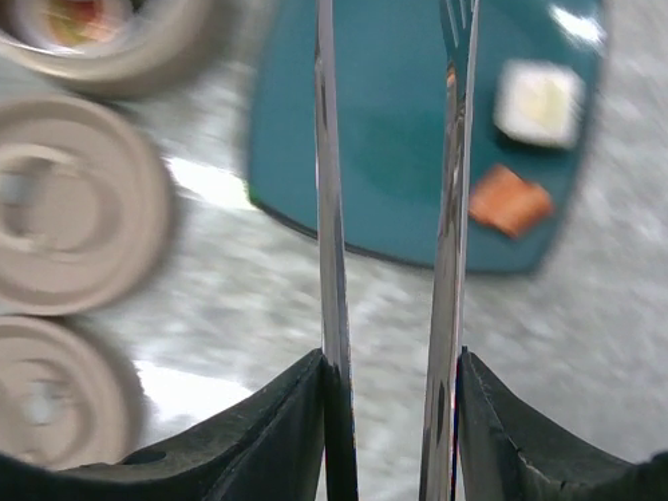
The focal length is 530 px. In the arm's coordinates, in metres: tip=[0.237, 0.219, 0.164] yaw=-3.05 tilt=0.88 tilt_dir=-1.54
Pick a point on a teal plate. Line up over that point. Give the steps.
Teal plate: pixel (390, 50)
Where the gripper would land: (384, 332)
Offset right in the image ~ 0.003 m
Offset up in the image ~ 0.156 m
Image right, in the arm's axes = (cos(yaw), sin(yaw)) = (cos(-3.05), sin(-3.05)) = (-0.996, -0.091)
Image up, in the arm's axes = (-sin(yaw), cos(yaw)) = (0.091, -0.996)
Move = offset right * image right + offset up * image up = 0.003 * (-0.996, -0.091) + 0.156 * (0.091, -0.996) = (0.011, -0.156) m
Goal = tip + move = (0.237, 0.219) + (0.011, -0.156) = (0.248, 0.063) m
Length of the move = sqrt(0.011**2 + (-0.156)**2) = 0.156 m
Lined up to begin with (within 0.02 m)? 0.156 >= 0.02, so no
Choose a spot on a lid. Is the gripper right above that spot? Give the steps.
Lid: pixel (71, 188)
Where the gripper would land: (384, 332)
Offset right in the image ~ -0.164 m
Offset up in the image ~ 0.076 m
Image right, in the arm's axes = (cos(yaw), sin(yaw)) = (cos(-3.05), sin(-3.05)) = (-0.996, -0.091)
Image up, in the arm's axes = (-sin(yaw), cos(yaw)) = (0.091, -0.996)
Move = offset right * image right + offset up * image up = -0.164 * (-0.996, -0.091) + 0.076 * (0.091, -0.996) = (0.170, -0.061) m
Goal = tip + move = (0.237, 0.219) + (0.170, -0.061) = (0.407, 0.158) m
Length of the move = sqrt(0.170**2 + (-0.061)**2) = 0.181 m
Lined up (within 0.02 m)? 0.181 >= 0.02, so no
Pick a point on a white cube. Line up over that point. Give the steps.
White cube: pixel (541, 94)
Where the gripper would land: (384, 332)
Offset right in the image ~ 0.082 m
Offset up in the image ~ 0.126 m
Image right, in the arm's axes = (cos(yaw), sin(yaw)) = (cos(-3.05), sin(-3.05)) = (-0.996, -0.091)
Image up, in the arm's axes = (-sin(yaw), cos(yaw)) = (0.091, -0.996)
Move = offset right * image right + offset up * image up = 0.082 * (-0.996, -0.091) + 0.126 * (0.091, -0.996) = (-0.070, -0.133) m
Goal = tip + move = (0.237, 0.219) + (-0.070, -0.133) = (0.167, 0.086) m
Length of the move = sqrt((-0.070)**2 + (-0.133)**2) = 0.150 m
Lined up to begin with (within 0.02 m)? 0.150 >= 0.02, so no
